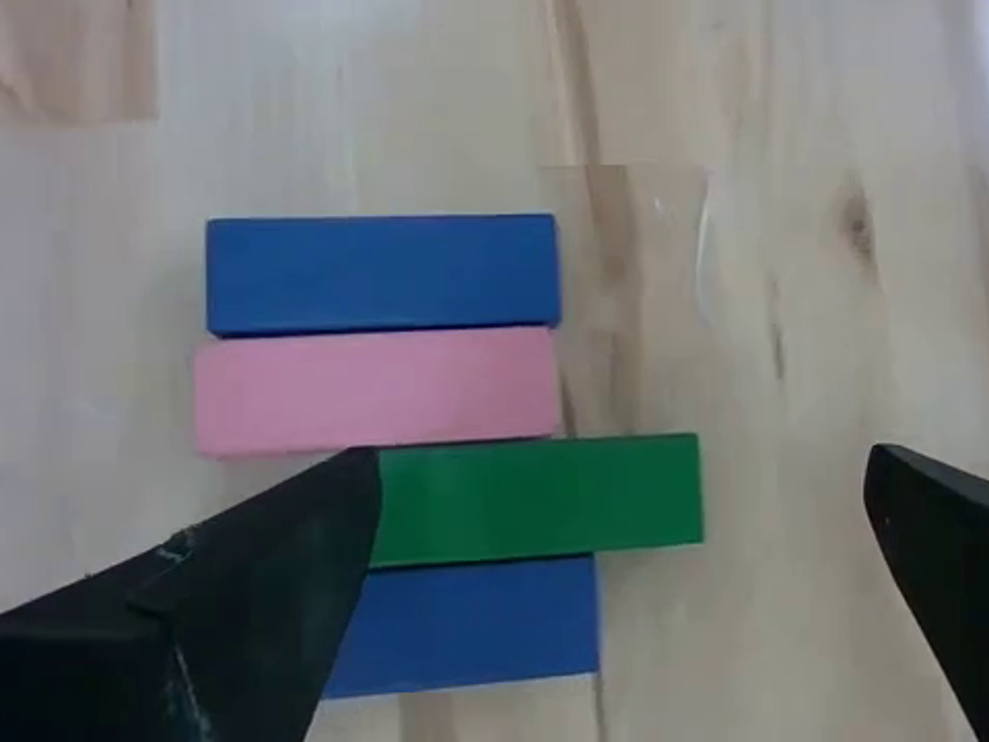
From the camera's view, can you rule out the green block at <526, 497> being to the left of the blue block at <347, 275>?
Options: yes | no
yes
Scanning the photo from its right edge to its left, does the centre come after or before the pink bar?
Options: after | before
before
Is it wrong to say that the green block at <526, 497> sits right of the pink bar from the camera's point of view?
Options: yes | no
no
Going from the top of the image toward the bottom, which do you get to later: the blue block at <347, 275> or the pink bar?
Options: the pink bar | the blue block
the pink bar
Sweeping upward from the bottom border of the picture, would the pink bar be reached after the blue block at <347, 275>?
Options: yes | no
no
